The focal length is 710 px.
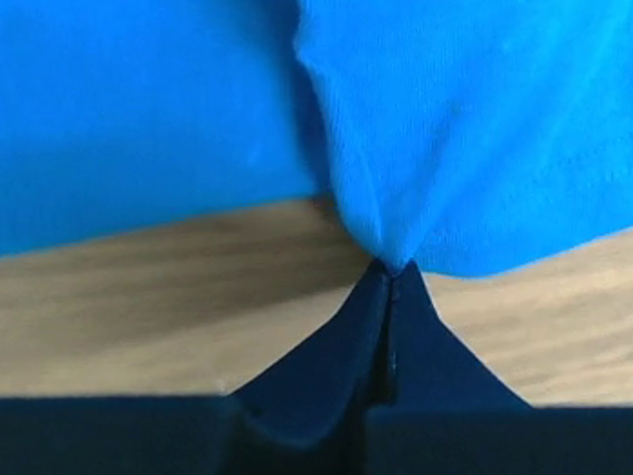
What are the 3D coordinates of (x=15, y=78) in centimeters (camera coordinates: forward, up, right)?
(10.7, 2.3, -4.3)

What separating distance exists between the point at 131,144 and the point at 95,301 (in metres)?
0.035

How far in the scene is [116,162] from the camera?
119 millimetres

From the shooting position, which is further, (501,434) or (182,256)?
(182,256)

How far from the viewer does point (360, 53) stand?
0.115 m

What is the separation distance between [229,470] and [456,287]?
5.12 inches

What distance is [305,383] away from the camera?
0.279 feet

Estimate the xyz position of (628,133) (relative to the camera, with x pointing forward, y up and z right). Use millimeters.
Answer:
(142, 22, 66)

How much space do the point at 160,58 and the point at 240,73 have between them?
12mm

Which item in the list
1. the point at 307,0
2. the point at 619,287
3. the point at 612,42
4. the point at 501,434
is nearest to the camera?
the point at 501,434

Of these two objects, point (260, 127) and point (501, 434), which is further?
point (260, 127)

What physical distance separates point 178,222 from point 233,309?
25 mm

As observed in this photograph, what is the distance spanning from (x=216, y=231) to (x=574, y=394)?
13.0 cm

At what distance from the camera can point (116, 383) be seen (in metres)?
0.151

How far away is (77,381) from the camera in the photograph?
0.484 feet

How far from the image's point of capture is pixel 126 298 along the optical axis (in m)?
0.139

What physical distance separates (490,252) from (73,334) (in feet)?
0.273

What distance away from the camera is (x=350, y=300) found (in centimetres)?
11.9

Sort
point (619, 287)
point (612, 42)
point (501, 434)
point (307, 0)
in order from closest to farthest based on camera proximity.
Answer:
1. point (501, 434)
2. point (307, 0)
3. point (612, 42)
4. point (619, 287)

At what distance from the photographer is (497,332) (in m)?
0.180

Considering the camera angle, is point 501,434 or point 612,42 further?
point 612,42

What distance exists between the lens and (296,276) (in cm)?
14.8

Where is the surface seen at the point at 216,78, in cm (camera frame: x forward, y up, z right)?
(11.5, 2.5, -1.6)
